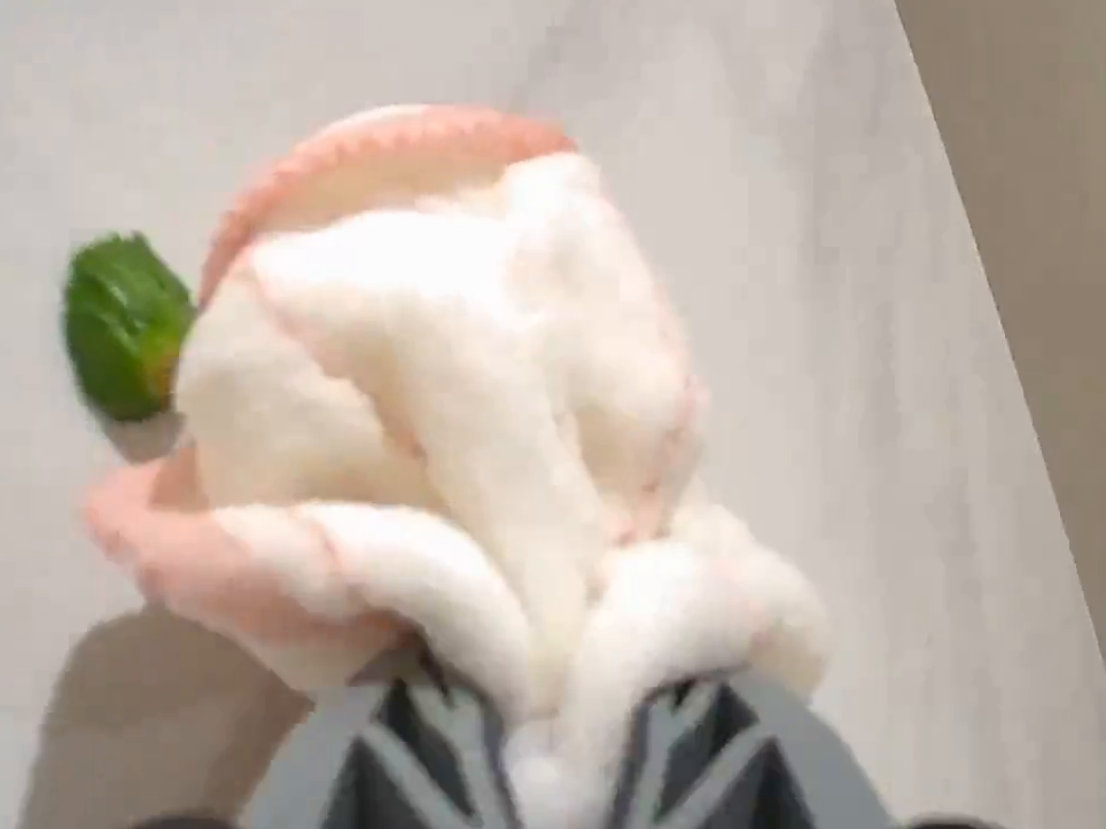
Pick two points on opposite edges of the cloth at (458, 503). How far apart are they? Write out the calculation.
Actual size: about 5.1 cm
Edges: (276, 670), (671, 309)
Apparent size = sqrt((671 - 276)^2 + (670 - 309)^2) = 535 px
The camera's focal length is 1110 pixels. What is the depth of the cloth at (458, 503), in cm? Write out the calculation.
Distance = focal length * actual size / apparent size = 1110 * 5.1 / 535 = 10.6 cm
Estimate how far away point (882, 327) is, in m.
0.422
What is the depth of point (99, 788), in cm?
11.3
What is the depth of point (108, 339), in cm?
12.3
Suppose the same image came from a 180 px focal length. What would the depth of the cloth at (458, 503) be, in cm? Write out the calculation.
Distance = focal length * actual size / apparent size = 180 * 5.1 / 535 = 1.7 cm
